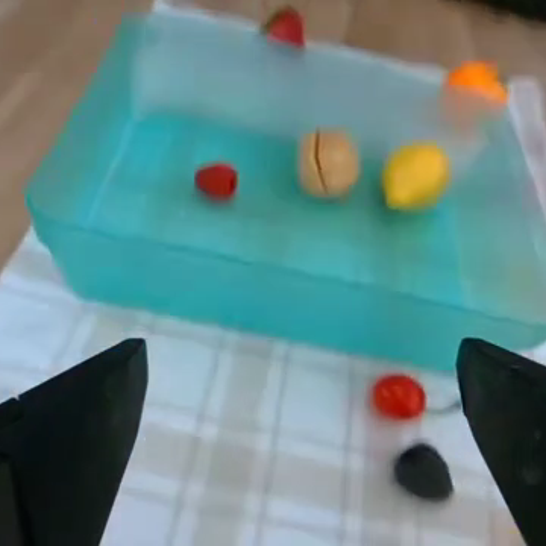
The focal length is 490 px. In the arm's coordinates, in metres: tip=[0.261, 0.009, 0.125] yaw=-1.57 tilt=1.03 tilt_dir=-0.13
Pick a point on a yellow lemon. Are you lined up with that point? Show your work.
Yellow lemon: at (416, 169)
Where the gripper would land, going straight down: (206, 506)
Error right in the picture: about 0.119 m
Error up in the picture: about 0.197 m
Picture right, in the arm's axes = (cos(yaw), sin(yaw)) = (cos(-1.57), sin(-1.57)) = (0.001, -1.000)
Picture up, in the arm's axes = (-sin(yaw), cos(yaw)) = (1.000, 0.001)
Move = error right * picture right + error up * picture up = 0.119 * (0.001, -1.000) + 0.197 * (1.000, 0.001) = (0.197, -0.119) m
Target = tip + move = (0.261, 0.009) + (0.197, -0.119) = (0.458, -0.110) m
Distance to move = sqrt(0.197^2 + (-0.119)^2) = 0.230 m
Lined up (within 0.02 m)? 0.230 >= 0.02, so no
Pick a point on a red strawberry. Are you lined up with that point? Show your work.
Red strawberry: at (284, 25)
Where the gripper would land, going straight down: (206, 506)
Error right in the picture: about 0.039 m
Error up in the picture: about 0.365 m
Picture right, in the arm's axes = (cos(yaw), sin(yaw)) = (cos(-1.57), sin(-1.57)) = (0.001, -1.000)
Picture up, in the arm's axes = (-sin(yaw), cos(yaw)) = (1.000, 0.001)
Move = error right * picture right + error up * picture up = 0.039 * (0.001, -1.000) + 0.365 * (1.000, 0.001) = (0.365, -0.039) m
Target = tip + move = (0.261, 0.009) + (0.365, -0.039) = (0.626, -0.030) m
Distance to move = sqrt(0.365^2 + (-0.039)^2) = 0.367 m
Lined up (within 0.02 m)? 0.367 >= 0.02, so no
